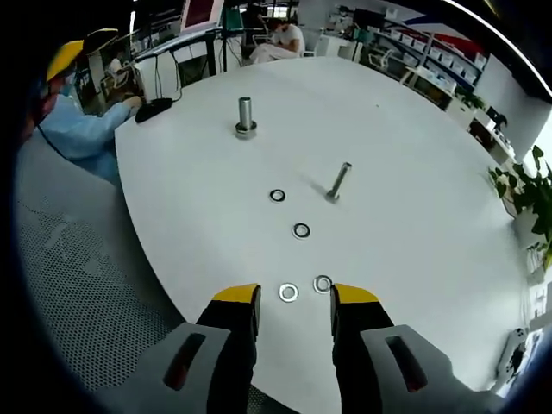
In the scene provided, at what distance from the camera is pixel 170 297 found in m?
0.140

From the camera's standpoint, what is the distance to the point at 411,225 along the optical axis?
0.213 metres

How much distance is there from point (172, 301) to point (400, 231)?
28.2 cm

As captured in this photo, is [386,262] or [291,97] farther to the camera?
[291,97]

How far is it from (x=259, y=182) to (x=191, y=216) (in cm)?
9.5

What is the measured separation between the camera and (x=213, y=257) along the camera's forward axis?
0.171 meters

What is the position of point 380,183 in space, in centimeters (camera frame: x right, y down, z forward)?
(13.5, -3.3, 24.8)

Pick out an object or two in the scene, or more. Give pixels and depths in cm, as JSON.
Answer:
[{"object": "tilted stud", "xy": [338, 183], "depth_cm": 19.9}, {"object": "white table", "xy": [414, 223], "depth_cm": 21.5}]

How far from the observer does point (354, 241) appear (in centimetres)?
19.5

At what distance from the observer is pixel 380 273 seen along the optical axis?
0.577 ft

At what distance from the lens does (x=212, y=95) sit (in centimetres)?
36.6

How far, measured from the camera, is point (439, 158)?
0.323 m

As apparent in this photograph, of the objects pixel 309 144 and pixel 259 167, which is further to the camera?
pixel 309 144

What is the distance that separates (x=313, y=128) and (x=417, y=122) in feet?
1.213

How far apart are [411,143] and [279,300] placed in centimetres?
40.5

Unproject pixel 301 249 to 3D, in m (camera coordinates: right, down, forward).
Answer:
(0.012, 0.046, 0.185)

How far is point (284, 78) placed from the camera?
1.471ft

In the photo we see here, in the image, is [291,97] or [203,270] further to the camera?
[291,97]
